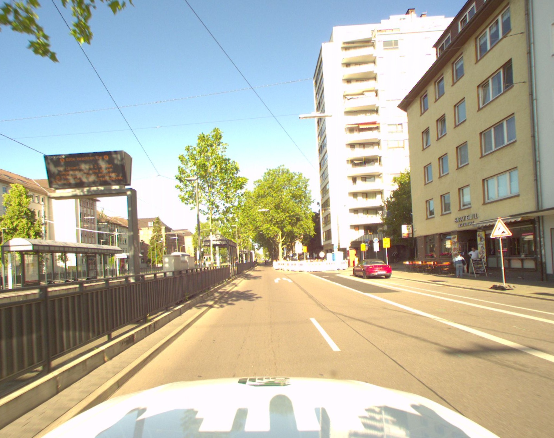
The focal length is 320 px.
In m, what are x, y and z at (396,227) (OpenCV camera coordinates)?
(16.66, 1.33, 45.77)

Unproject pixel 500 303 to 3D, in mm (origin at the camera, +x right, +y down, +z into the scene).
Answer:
(6904, 2616, 9962)

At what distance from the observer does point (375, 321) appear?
743cm

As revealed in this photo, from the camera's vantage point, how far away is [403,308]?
9371 millimetres

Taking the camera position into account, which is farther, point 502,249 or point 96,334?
point 502,249

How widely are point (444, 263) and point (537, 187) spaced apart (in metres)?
7.37

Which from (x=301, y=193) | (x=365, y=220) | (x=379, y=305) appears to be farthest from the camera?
(x=301, y=193)

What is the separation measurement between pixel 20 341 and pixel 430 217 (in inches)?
1063

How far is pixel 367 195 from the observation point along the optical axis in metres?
55.2

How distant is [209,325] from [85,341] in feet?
11.0

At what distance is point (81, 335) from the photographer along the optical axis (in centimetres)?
389

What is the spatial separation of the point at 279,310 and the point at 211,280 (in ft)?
18.9

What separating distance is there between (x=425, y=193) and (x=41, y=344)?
27368mm

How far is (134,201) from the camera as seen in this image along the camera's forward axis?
6507mm

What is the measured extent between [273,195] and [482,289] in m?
50.1

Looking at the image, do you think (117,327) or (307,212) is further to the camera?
(307,212)

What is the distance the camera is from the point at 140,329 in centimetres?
543

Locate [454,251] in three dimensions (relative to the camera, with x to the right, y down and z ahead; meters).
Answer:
(12.01, 2.27, 22.04)

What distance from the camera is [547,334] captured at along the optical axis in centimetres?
610

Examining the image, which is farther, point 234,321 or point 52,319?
point 234,321

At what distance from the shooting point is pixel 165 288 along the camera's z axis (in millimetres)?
7487

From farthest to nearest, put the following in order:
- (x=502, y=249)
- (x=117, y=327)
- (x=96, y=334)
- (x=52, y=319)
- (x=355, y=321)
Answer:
(x=502, y=249)
(x=355, y=321)
(x=117, y=327)
(x=96, y=334)
(x=52, y=319)

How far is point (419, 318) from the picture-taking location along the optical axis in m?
7.83
